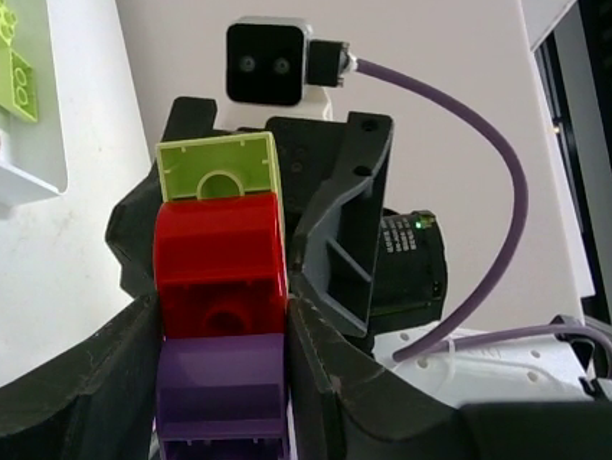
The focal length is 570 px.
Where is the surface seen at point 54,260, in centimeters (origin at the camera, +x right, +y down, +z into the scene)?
(-20.8, 2.5, 44.6)

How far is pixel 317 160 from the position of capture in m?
0.267

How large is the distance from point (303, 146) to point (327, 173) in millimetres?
21

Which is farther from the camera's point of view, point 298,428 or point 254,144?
point 254,144

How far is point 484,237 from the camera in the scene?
796mm

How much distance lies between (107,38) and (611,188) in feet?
10.553

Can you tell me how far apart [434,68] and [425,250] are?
1.754 ft

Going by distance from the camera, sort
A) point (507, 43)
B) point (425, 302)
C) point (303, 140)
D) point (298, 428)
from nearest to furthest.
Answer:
point (298, 428) < point (303, 140) < point (425, 302) < point (507, 43)

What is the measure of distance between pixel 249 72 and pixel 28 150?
0.215 metres

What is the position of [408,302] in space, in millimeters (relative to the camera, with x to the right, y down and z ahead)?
(59, 42, 333)

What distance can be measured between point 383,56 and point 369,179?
0.602 m

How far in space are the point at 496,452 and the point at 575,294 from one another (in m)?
0.842

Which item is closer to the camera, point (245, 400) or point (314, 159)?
point (245, 400)

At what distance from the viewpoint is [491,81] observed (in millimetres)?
789

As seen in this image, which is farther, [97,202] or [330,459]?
[97,202]

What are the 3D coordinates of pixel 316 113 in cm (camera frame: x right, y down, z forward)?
(0.5, -6.2, 30.4)

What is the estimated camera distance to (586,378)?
41.6cm

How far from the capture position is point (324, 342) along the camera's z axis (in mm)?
108

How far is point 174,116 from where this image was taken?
0.269m

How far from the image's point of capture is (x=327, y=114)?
310mm

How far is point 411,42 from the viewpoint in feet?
2.602

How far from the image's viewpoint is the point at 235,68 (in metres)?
0.298

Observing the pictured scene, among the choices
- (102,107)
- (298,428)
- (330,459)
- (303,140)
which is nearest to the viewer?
(330,459)
